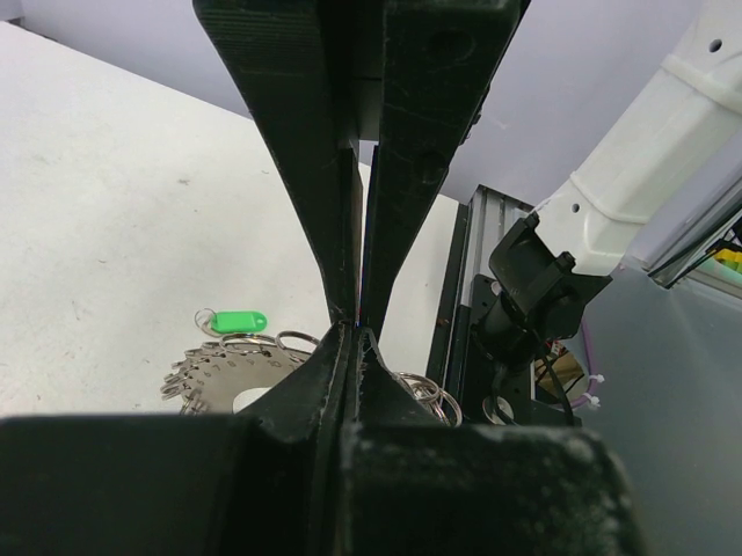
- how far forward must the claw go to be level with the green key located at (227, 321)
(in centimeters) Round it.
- About 14cm, forward only.
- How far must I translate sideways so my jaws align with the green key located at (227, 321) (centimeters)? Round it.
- It comes to 12cm to the left.
